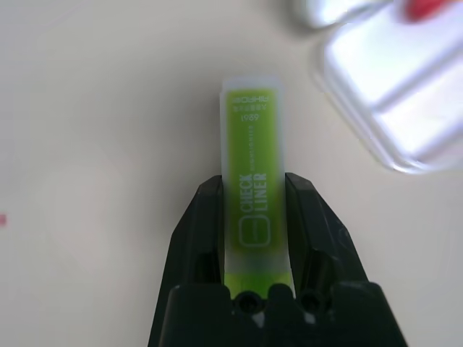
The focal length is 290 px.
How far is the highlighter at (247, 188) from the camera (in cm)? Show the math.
Real span ≈ 2.4 cm
Endpoints: (224, 190), (285, 185)
Apparent span = √((285 − 224)² + (190 − 185)²) = 61 px
Distance from the camera = focal length × real span ÷ apparent span = 290 × 2.4 ÷ 61 = 11.4 cm
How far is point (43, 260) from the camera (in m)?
0.157
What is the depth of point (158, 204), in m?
0.159
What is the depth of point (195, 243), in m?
0.081
